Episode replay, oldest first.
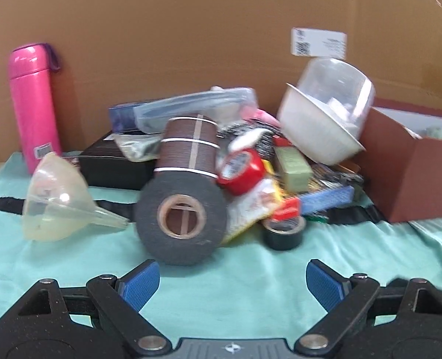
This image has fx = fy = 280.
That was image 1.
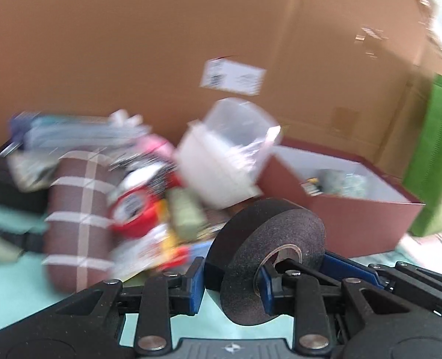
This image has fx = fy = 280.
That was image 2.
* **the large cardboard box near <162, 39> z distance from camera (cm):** 31
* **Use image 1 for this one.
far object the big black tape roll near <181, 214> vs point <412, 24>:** point <412, 24>
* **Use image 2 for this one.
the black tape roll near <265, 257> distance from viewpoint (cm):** 13
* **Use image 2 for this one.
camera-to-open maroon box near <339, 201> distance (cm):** 28
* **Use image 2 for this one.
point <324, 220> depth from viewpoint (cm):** 29
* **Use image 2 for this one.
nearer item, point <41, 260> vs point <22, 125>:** point <41, 260>
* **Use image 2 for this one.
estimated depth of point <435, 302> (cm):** 11
